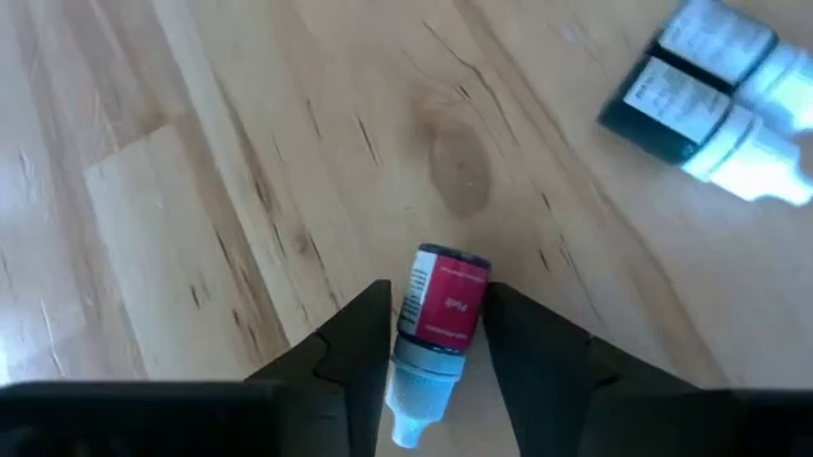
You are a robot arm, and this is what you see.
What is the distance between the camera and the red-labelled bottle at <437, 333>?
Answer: 4 inches.
